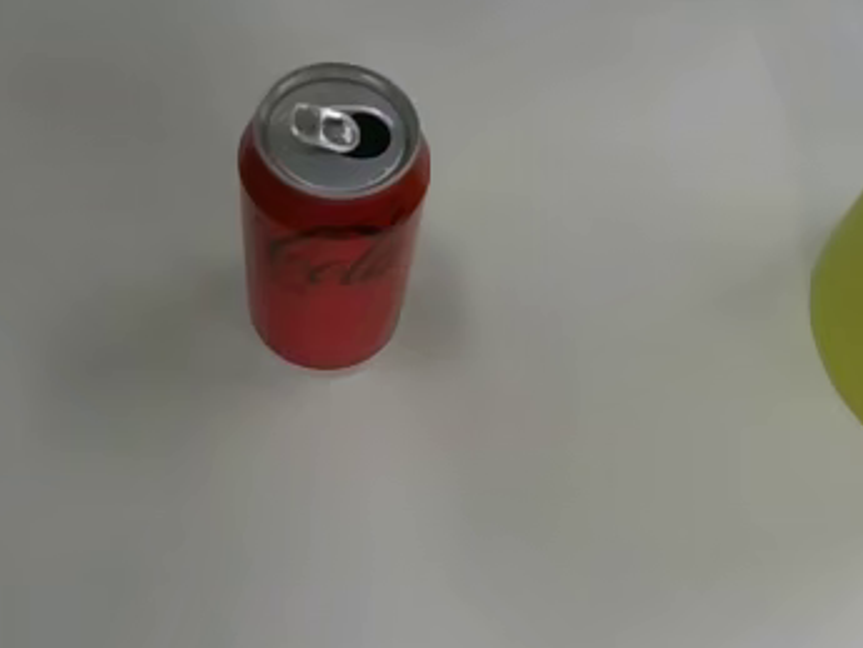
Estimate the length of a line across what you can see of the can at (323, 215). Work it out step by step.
True size ≈ 5.9 cm
Opposite edges: (243, 215), (418, 215)
Size in pixels = 418 - 243 = 175 px
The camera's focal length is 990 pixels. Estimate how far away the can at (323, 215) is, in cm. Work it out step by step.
Depth = focal length × true size / size in pixels = 990 × 5.9 / 175 = 33.4 cm
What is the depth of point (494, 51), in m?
0.503
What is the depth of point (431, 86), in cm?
48.9
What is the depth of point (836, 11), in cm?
53.6
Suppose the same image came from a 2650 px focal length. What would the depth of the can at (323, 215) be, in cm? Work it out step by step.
Depth = focal length × true size / size in pixels = 2650 × 5.9 / 175 = 89.3 cm
